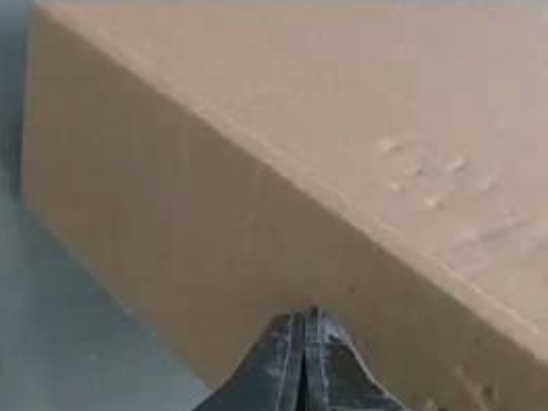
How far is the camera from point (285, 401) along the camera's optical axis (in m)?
0.10

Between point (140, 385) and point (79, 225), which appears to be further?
point (140, 385)

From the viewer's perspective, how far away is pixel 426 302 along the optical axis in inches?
5.22

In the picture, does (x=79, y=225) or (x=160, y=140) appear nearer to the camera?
(x=160, y=140)

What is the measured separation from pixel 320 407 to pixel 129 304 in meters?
0.12

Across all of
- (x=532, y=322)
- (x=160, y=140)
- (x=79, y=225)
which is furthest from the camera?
(x=79, y=225)

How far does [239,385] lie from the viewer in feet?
0.35

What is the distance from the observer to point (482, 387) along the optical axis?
126 millimetres

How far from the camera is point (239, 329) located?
0.17 meters

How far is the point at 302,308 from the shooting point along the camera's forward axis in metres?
0.16

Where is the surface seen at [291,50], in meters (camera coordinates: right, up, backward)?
(0.005, 0.042, -0.220)

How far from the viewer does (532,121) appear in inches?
8.17

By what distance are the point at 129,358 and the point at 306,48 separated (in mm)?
111

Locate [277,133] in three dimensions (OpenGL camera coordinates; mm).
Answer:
(1, 15, -170)

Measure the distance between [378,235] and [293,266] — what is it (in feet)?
0.07

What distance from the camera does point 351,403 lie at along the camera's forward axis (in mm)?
98

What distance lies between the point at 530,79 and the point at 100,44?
12.7cm

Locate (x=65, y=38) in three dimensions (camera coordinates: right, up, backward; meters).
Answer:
(-0.052, 0.042, -0.207)

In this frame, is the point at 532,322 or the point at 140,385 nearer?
the point at 532,322

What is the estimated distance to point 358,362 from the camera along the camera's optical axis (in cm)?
11.6

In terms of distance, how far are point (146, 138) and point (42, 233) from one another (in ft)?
0.24

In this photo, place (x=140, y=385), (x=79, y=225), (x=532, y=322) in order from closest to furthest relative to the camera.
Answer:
(x=532, y=322) < (x=79, y=225) < (x=140, y=385)

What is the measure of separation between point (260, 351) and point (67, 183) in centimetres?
11.5
